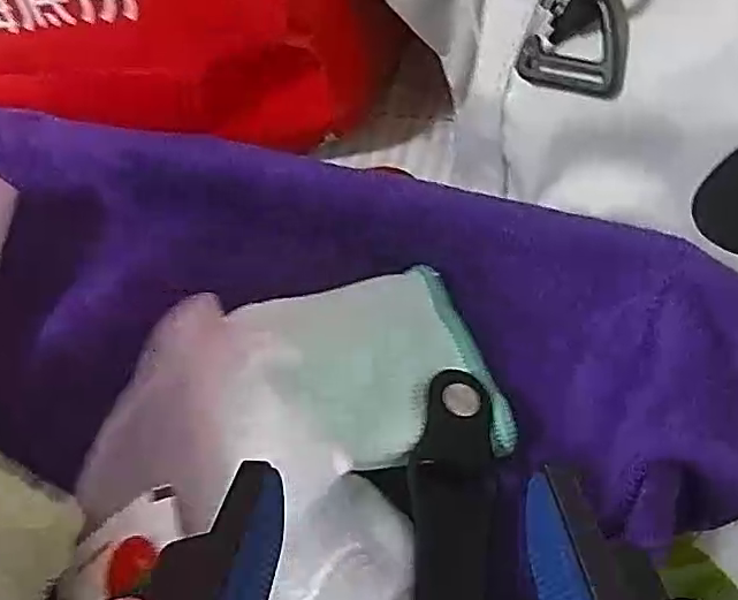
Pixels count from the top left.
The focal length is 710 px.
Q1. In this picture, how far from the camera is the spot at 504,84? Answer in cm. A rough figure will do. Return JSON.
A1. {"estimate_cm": 21}

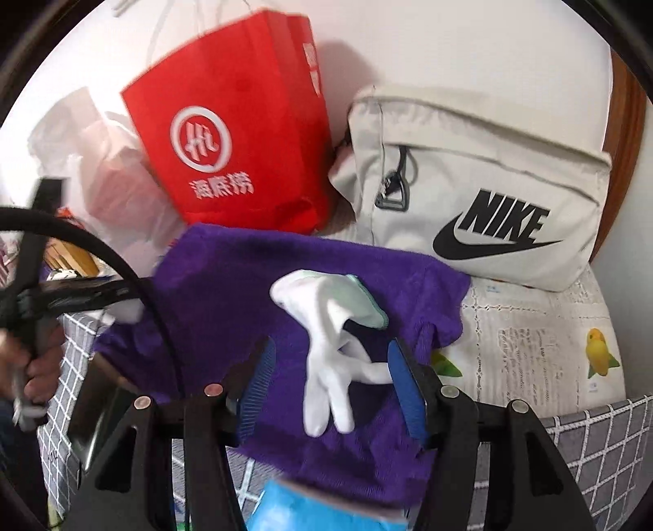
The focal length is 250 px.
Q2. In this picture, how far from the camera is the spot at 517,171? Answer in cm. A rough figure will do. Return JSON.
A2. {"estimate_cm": 17}

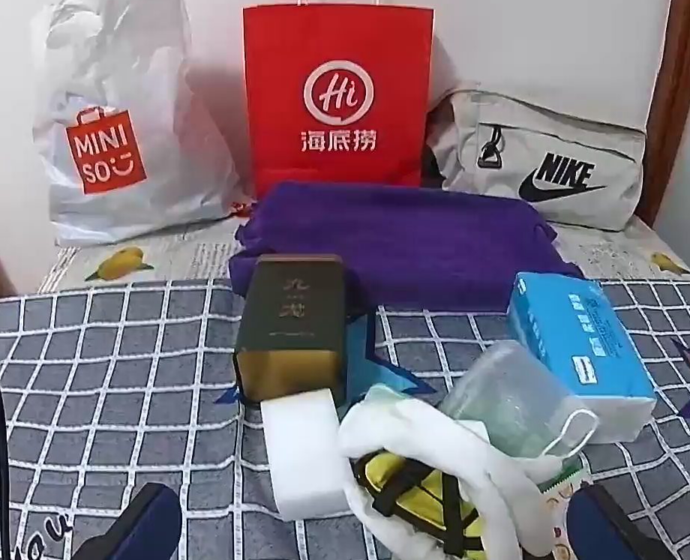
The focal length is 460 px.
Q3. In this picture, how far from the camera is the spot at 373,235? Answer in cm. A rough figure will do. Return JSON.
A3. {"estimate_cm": 55}

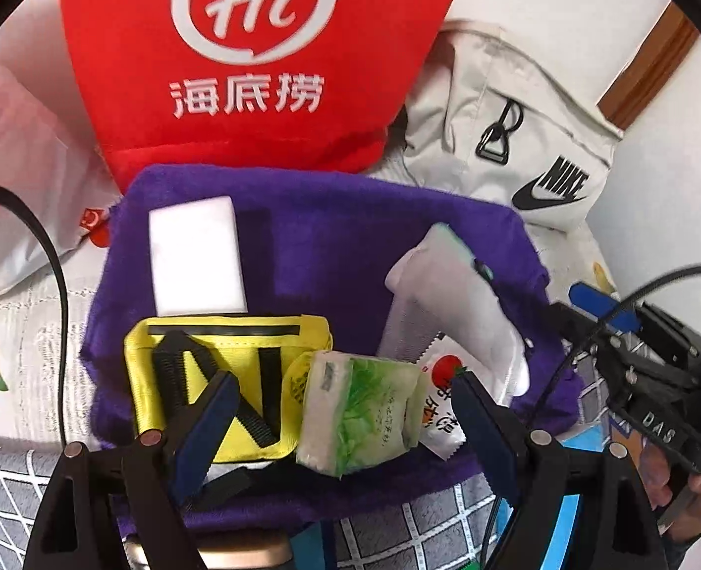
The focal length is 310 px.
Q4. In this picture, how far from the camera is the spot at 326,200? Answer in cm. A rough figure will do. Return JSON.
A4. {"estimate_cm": 22}

